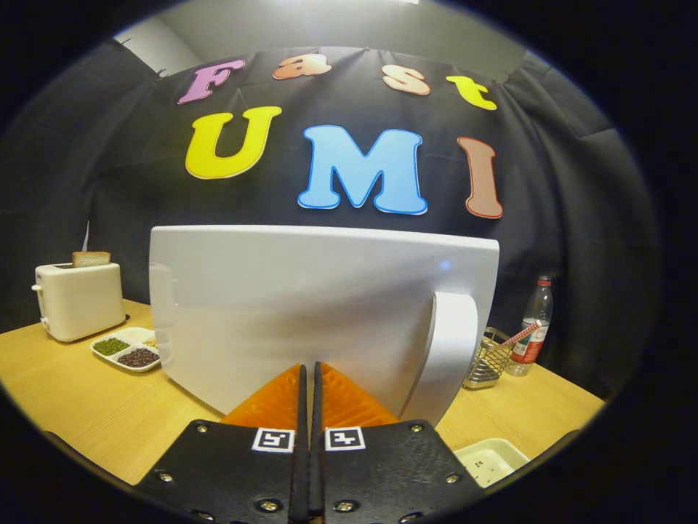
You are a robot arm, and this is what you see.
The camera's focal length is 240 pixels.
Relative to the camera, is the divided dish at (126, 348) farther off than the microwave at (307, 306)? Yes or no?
yes

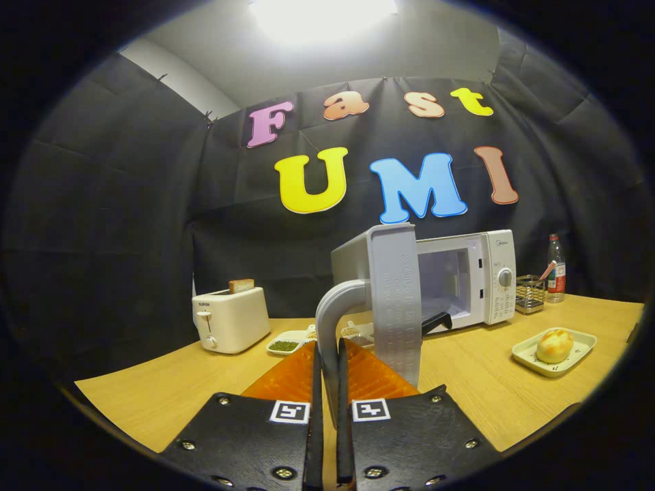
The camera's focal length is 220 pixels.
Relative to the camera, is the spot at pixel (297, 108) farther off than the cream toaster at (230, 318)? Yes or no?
yes

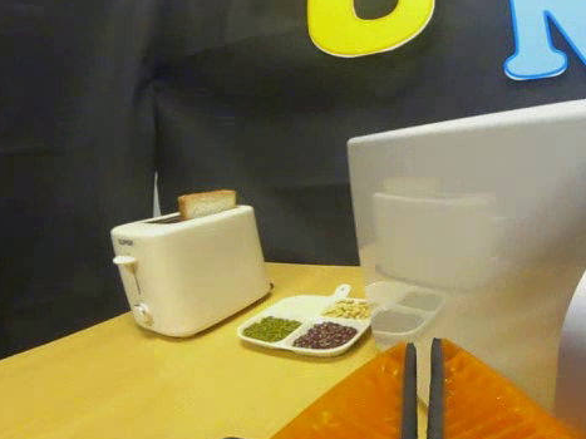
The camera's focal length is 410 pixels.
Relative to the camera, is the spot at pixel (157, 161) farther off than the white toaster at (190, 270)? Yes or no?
yes

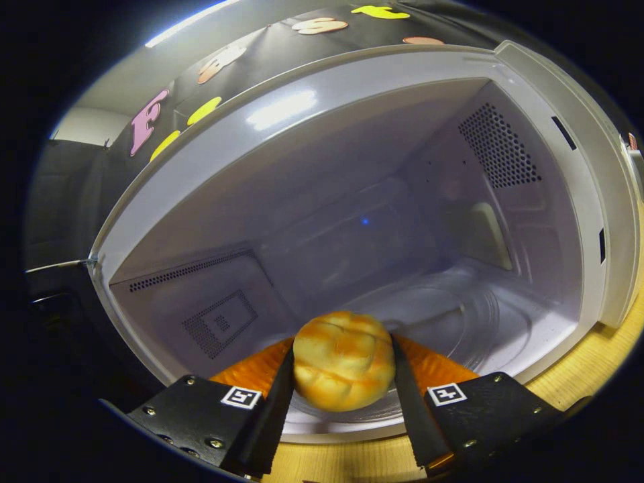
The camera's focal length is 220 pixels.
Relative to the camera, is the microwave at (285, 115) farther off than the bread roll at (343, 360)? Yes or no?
no

